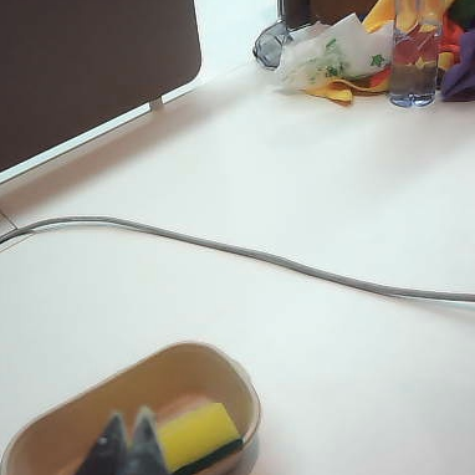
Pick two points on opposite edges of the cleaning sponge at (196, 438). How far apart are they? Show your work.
Physical size ≈ 4.0 cm
Edges: (183, 413), (211, 466)
Apparent size = √((211 − 183)² + (466 − 413)²) = 60 px
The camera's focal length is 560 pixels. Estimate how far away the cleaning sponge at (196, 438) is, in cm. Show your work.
Distance = focal length × physical size ÷ apparent size = 560 × 4.0 ÷ 60 = 37.3 cm
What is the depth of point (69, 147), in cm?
88.1
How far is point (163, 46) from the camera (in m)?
0.88
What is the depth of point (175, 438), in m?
0.39
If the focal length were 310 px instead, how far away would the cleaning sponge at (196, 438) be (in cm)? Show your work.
Distance = focal length × physical size ÷ apparent size = 310 × 4.0 ÷ 60 = 20.7 cm
